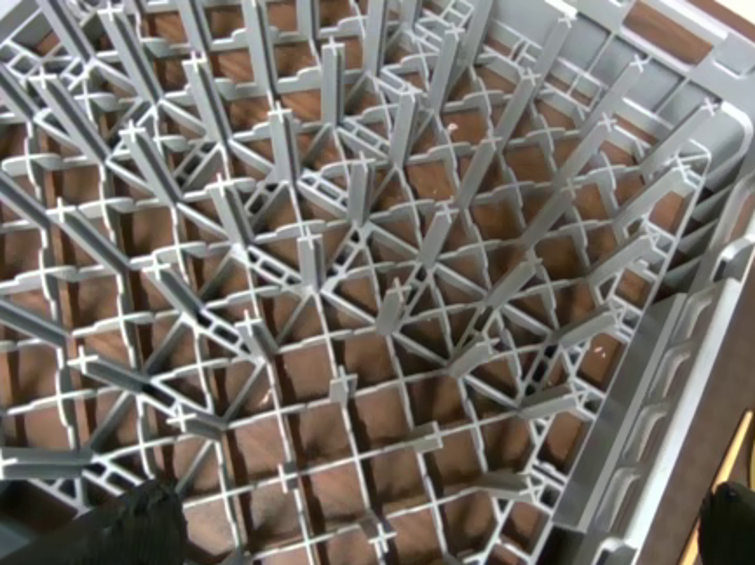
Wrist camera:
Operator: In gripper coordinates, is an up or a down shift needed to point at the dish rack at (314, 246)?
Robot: down
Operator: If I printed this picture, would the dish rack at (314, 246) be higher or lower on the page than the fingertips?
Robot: higher
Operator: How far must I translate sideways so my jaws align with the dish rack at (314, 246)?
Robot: left 0.063 metres
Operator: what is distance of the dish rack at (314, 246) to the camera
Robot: 0.293 metres
